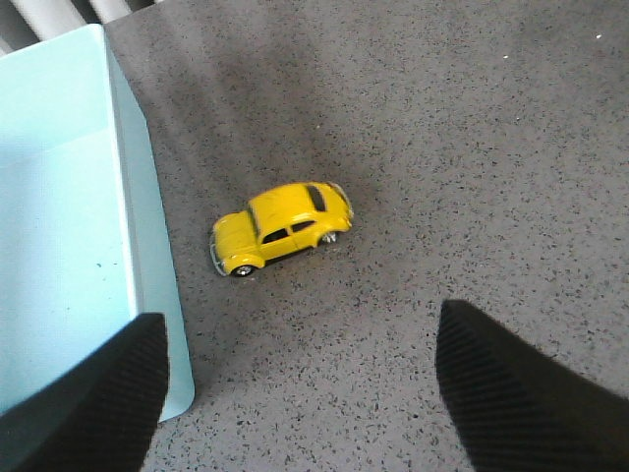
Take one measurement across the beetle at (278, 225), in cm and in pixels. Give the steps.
Actual size: about 5.0 cm
Edge pixels: (265, 190), (289, 254)
Size in pixels = sqrt((289 - 265)^2 + (254 - 190)^2) = 68 px
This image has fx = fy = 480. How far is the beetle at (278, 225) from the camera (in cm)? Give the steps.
Distance = focal length * actual size / size in pixels = 480 * 5.0 / 68 = 35.3 cm
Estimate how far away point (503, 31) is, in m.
0.47
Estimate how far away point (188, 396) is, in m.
0.31
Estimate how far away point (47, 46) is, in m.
0.41
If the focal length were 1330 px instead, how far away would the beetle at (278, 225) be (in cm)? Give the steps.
Distance = focal length * actual size / size in pixels = 1330 * 5.0 / 68 = 97.8 cm
